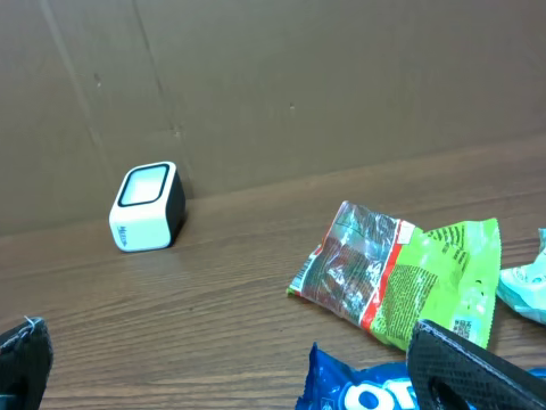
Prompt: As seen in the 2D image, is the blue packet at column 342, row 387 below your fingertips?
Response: yes

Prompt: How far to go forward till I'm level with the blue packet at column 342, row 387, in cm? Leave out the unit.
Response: 8.9

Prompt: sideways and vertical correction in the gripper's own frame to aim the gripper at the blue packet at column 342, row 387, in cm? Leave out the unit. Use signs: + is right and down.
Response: (7.1, 12.8)

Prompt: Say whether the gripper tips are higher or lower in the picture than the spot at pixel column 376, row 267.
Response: lower

